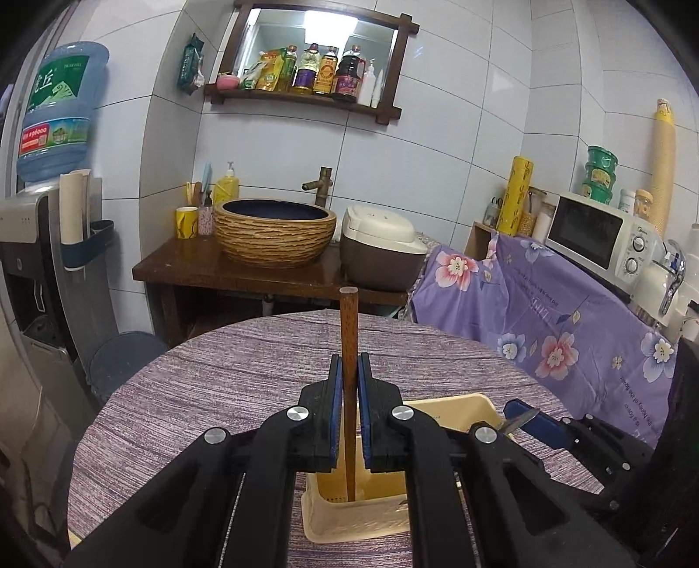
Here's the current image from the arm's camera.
[request] From the camera, how far is point (x=423, y=79)? Measure in mm. Leave out the unit.
[reply] 827
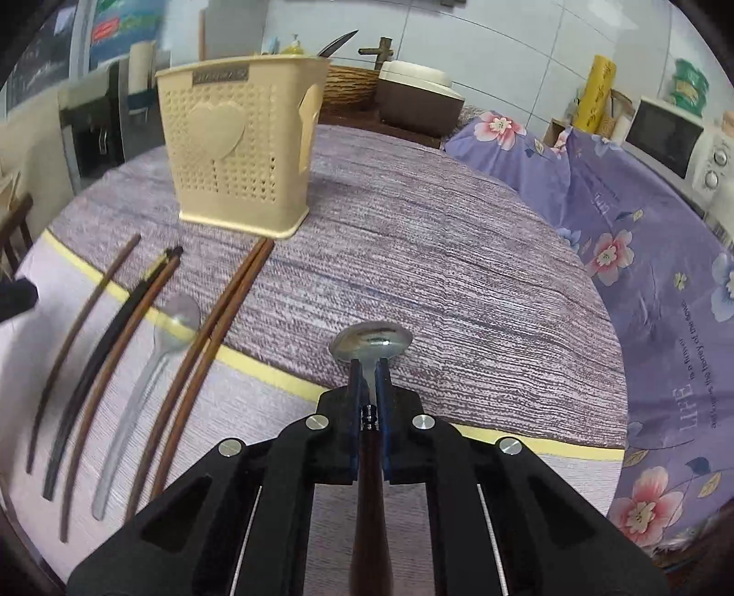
[request] From the camera, how far is point (x=470, y=320)? Measure in mm. Leave out the unit.
[reply] 205
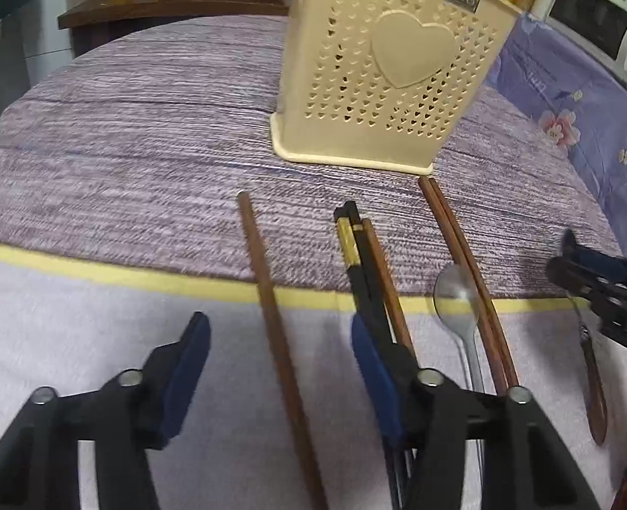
[request] From the camera, how far is point (x=119, y=325)? Measure in mm. Leave out the unit.
[reply] 124
